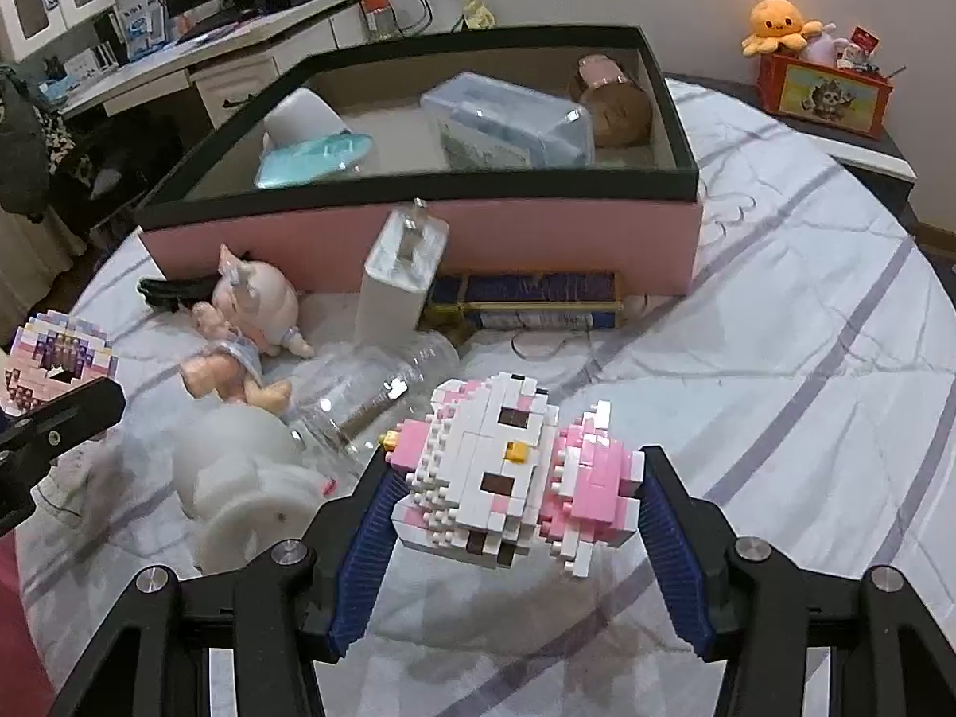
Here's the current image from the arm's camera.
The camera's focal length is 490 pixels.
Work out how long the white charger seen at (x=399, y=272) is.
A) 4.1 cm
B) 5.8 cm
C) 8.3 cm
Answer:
B
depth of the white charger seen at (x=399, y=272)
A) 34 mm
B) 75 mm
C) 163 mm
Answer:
C
